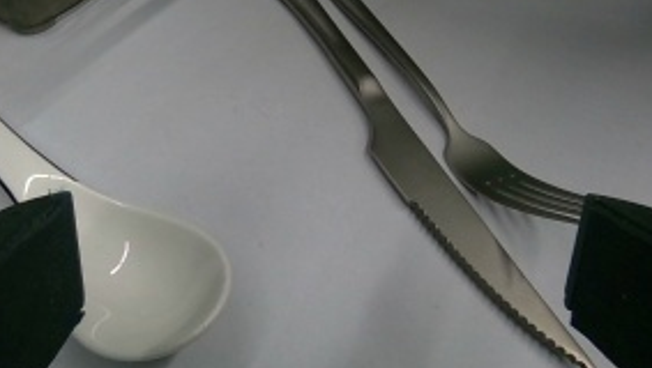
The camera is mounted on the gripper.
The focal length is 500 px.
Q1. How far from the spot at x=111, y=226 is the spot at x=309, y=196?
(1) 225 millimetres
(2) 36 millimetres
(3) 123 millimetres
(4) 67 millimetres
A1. (4) 67 millimetres

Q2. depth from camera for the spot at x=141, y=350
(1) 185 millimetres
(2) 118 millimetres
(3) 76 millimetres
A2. (2) 118 millimetres

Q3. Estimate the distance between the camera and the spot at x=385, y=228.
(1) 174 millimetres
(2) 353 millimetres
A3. (1) 174 millimetres

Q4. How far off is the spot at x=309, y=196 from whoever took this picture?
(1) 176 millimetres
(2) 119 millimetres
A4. (1) 176 millimetres

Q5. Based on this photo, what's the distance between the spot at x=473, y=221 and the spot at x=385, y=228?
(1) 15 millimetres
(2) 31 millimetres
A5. (2) 31 millimetres

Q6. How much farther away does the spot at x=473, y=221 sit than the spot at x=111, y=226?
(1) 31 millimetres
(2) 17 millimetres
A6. (1) 31 millimetres

